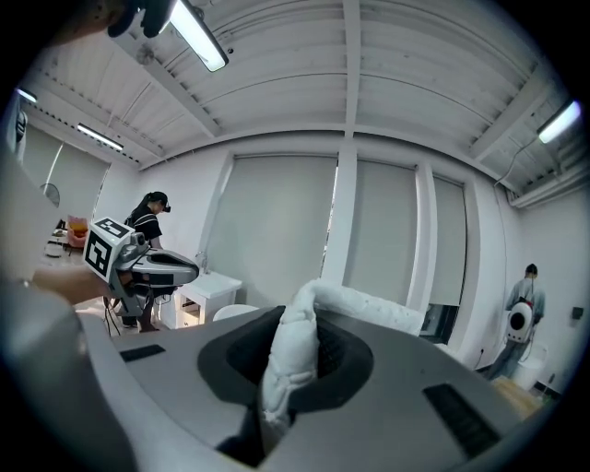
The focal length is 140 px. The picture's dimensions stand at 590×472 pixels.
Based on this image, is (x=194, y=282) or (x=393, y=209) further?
(x=393, y=209)

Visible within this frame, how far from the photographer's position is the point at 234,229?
1707 mm

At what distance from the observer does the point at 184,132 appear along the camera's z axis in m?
1.705

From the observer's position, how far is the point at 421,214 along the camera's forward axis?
1195mm

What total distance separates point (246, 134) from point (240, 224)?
1.239 m

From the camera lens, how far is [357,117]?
1.181m

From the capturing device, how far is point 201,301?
0.958 metres

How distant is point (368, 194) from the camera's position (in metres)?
1.410

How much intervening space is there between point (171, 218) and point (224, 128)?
5.364 ft

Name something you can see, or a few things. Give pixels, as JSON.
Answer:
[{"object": "person", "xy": [527, 293]}]

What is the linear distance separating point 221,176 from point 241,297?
1659mm

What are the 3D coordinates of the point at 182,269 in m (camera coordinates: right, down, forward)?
(-0.180, 0.053, 0.191)

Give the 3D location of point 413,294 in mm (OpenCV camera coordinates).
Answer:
(1226, 580, 1100)

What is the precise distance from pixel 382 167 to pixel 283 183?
123.5 cm

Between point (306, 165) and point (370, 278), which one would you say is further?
point (306, 165)

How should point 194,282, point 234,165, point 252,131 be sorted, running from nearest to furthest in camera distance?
point 194,282, point 252,131, point 234,165

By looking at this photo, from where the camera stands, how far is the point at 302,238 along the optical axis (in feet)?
4.940

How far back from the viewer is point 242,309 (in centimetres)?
116.8
